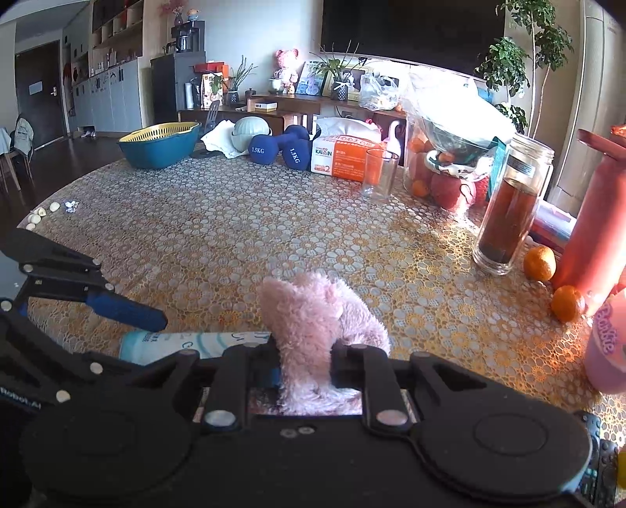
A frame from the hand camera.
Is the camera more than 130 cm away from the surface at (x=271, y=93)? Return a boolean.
True
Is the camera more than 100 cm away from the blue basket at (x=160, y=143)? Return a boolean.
False
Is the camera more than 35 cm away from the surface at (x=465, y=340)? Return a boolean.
False
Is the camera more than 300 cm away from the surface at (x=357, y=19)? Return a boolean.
False
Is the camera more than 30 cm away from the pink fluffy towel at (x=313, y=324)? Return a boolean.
False
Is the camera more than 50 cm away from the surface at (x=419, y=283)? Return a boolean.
False
